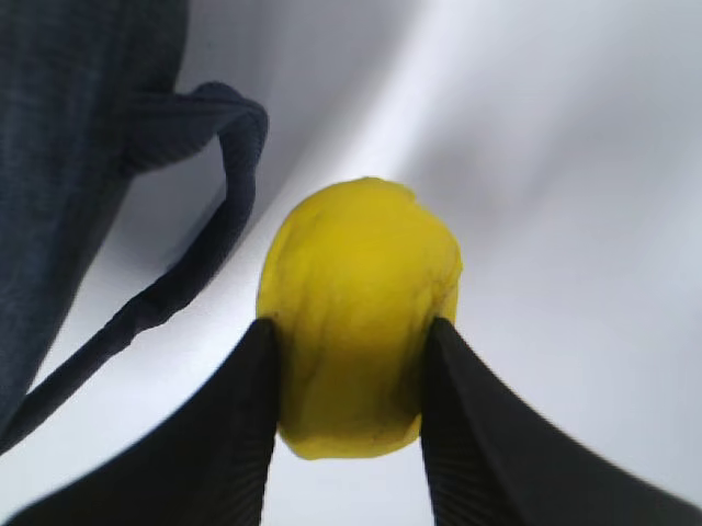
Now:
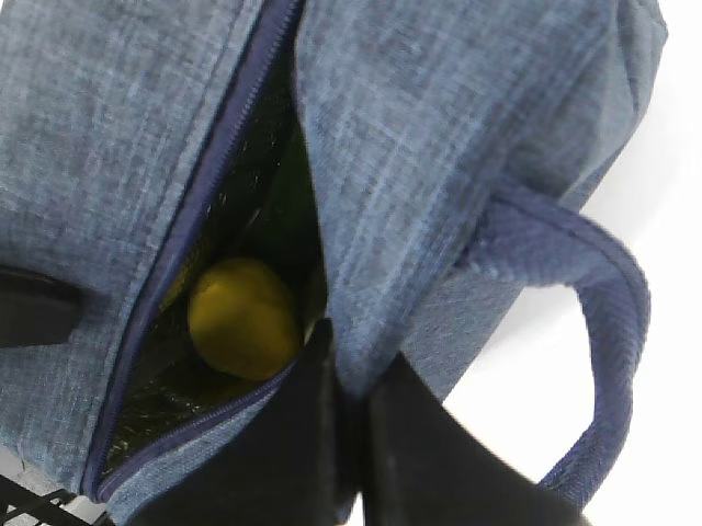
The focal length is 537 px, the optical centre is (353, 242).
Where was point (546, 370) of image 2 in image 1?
out of view
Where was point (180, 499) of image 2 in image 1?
on the gripper
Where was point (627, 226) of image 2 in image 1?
out of view
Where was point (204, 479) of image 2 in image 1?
on the gripper
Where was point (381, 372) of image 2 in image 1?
on the gripper
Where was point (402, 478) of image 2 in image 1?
on the gripper
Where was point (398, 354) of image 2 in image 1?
on the gripper
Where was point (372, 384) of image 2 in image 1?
on the gripper
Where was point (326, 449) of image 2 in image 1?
on the gripper
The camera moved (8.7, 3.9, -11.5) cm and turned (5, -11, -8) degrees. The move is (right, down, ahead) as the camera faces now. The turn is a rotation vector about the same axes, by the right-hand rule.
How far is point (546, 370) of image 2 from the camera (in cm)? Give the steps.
Same point in image 1: out of view, so can't triangulate
Depth by eye ≈ 28.1 cm
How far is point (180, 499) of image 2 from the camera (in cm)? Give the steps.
Same point in image 1: it moves with the camera, so can't triangulate
Depth by eye ≈ 6.0 cm
